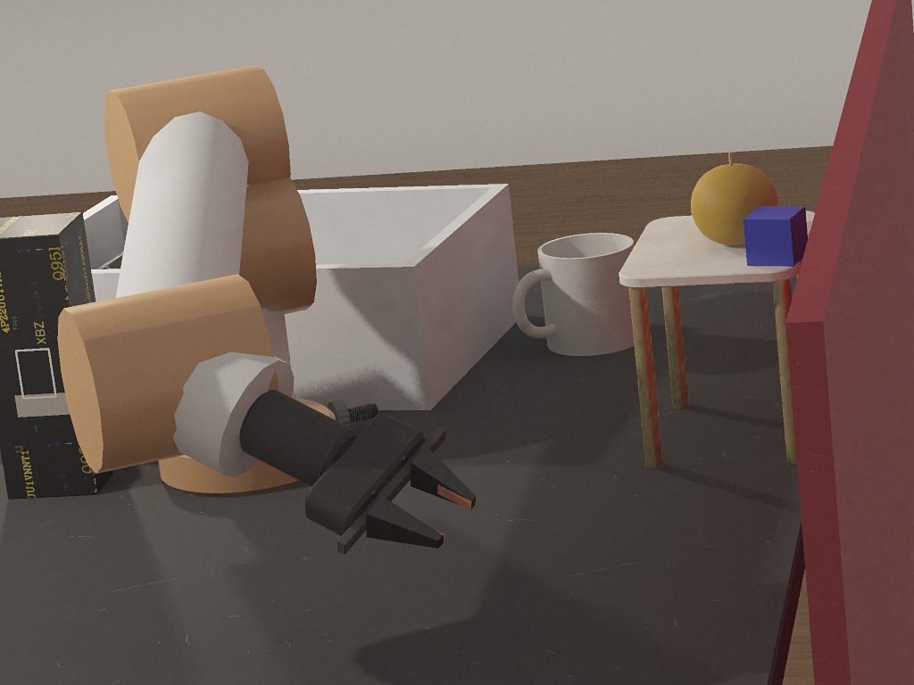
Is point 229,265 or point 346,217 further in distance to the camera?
point 346,217

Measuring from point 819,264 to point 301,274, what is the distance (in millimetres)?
631

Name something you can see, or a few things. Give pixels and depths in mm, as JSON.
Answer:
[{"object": "block", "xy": [776, 235], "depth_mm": 2156}, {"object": "mug", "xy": [580, 295], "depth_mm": 2503}]

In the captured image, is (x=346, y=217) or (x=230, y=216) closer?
(x=230, y=216)

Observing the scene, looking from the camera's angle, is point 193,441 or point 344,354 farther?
point 344,354

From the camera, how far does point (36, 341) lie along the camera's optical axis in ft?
7.464

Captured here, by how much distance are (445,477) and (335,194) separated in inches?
32.80

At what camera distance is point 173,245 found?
201.3 cm

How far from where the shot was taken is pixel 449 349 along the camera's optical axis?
8.091 ft

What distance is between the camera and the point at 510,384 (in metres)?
2.463

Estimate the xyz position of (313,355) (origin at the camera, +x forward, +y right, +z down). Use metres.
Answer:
(2.438, -0.116, 0.010)

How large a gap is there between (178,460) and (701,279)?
0.424 meters

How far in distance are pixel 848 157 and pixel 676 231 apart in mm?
350

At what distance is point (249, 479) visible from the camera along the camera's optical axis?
7.416 feet

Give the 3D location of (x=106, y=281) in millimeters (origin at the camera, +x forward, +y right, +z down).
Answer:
(2475, -288, -50)

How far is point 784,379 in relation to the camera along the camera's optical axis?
2.185m

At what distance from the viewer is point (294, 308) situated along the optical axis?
2.285m

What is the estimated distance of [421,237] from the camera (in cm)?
264.9
